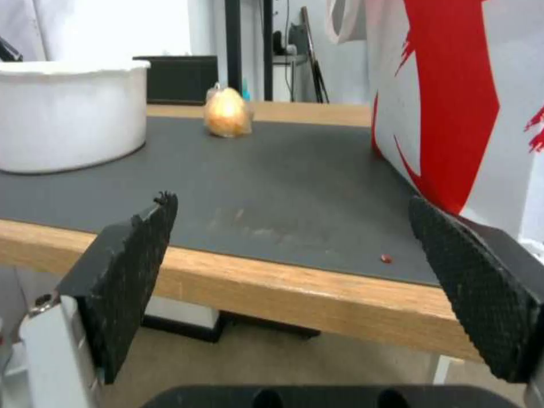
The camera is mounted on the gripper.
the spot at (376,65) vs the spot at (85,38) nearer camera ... the spot at (376,65)
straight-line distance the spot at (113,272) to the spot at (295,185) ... 26 centimetres
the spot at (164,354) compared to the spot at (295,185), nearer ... the spot at (295,185)
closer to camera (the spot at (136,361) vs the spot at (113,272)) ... the spot at (113,272)
